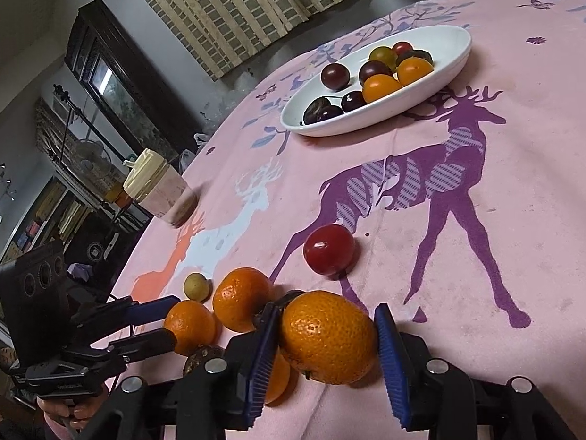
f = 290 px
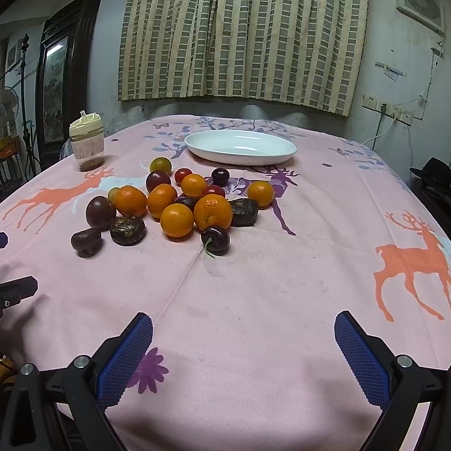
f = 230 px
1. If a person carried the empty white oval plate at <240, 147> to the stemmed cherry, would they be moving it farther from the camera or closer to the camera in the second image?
closer
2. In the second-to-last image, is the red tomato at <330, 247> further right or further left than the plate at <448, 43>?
left
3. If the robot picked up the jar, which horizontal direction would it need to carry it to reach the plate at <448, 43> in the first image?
right
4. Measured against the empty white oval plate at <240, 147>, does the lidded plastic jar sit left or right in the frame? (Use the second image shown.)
left
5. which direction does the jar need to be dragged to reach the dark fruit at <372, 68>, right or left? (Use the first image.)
right
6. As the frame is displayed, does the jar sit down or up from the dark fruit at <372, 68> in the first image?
down
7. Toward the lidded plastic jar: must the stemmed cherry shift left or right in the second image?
left
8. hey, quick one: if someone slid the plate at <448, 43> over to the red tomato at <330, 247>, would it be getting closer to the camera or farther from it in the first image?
closer
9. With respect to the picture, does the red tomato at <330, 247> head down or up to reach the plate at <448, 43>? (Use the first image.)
up
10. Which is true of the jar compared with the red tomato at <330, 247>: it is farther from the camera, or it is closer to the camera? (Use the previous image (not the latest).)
farther
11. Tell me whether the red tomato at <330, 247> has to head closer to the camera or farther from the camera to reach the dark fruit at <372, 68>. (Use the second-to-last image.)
farther
